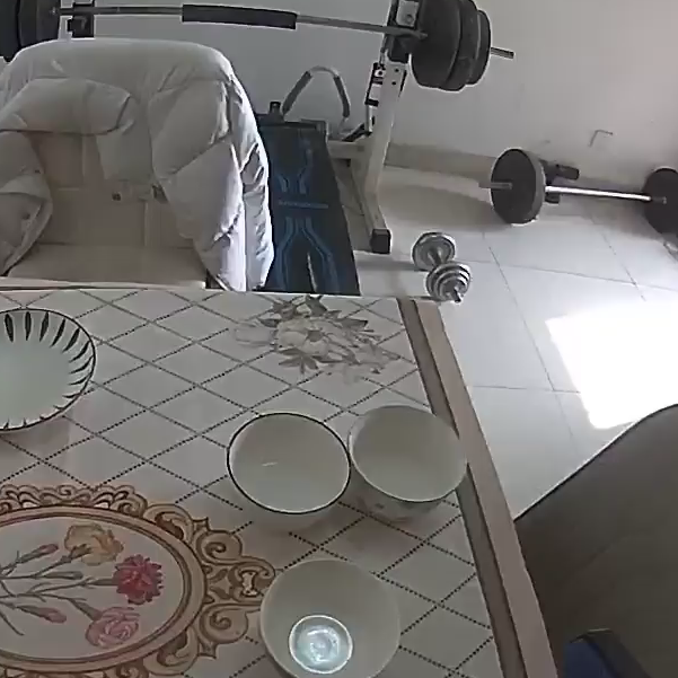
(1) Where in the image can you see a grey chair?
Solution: (659, 561)
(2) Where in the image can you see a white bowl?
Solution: (407, 459)
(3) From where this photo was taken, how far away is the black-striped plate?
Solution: 75.2 cm
